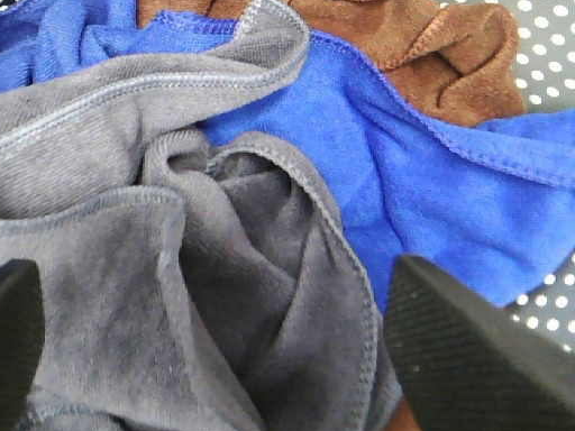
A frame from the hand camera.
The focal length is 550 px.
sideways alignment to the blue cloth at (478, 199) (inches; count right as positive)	4.4
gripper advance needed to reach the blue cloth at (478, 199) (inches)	4.2
